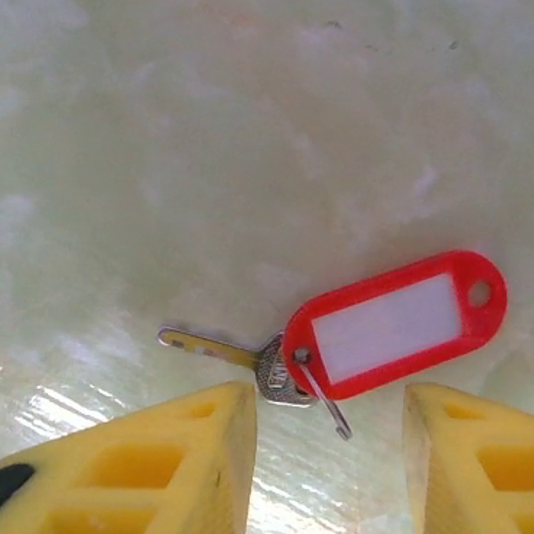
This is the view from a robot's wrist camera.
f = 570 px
Question: If the wrist turned the camera away from the red key tag at column 398, row 321, would it be turning right or left?
Answer: Left

Question: If the small silver key at column 221, row 350 were in the middle of the frame, which direction, left or right, would the camera turn to put the red key tag at column 398, row 321 there instead?
Answer: Right

